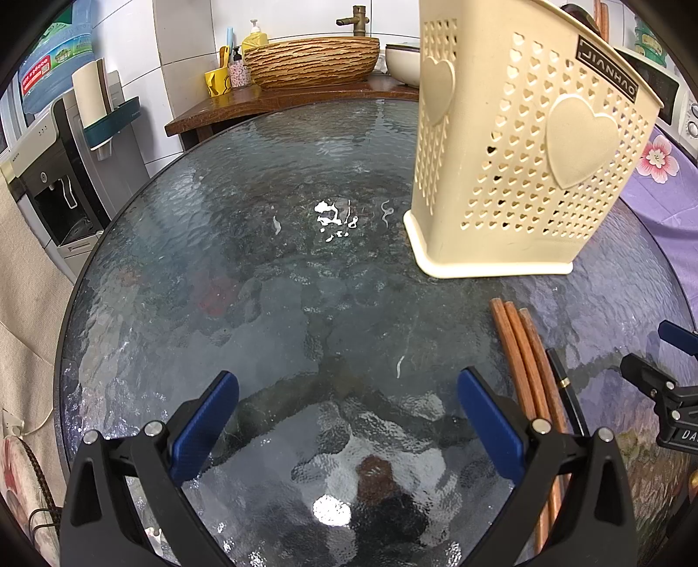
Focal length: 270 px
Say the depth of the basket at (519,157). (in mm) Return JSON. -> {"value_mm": 86}
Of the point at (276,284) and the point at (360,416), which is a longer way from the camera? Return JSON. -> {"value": "point at (276,284)"}
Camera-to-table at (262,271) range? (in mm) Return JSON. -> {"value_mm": 158}
